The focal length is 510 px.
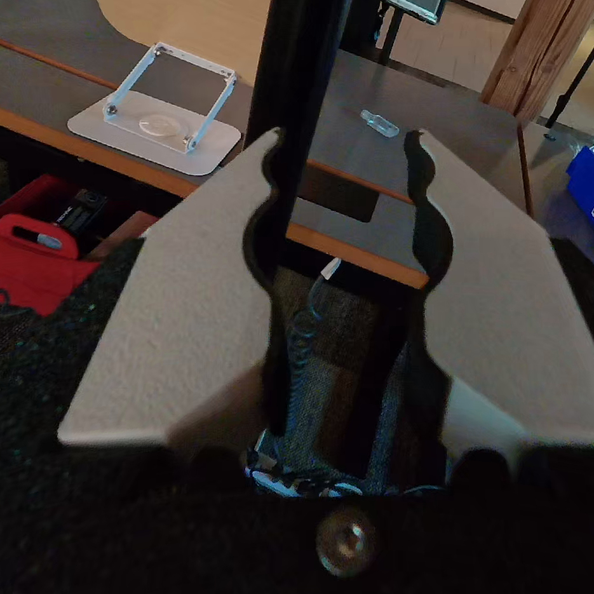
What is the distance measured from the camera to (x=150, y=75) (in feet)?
3.038

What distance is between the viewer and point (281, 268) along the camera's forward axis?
1.715 metres

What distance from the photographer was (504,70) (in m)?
1.446

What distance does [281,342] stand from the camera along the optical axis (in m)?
0.080

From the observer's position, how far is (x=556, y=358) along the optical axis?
0.073m

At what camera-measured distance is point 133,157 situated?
2.474 ft

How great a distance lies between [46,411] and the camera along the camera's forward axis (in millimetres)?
74

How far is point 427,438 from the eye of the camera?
4.585ft

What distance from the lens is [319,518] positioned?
58mm
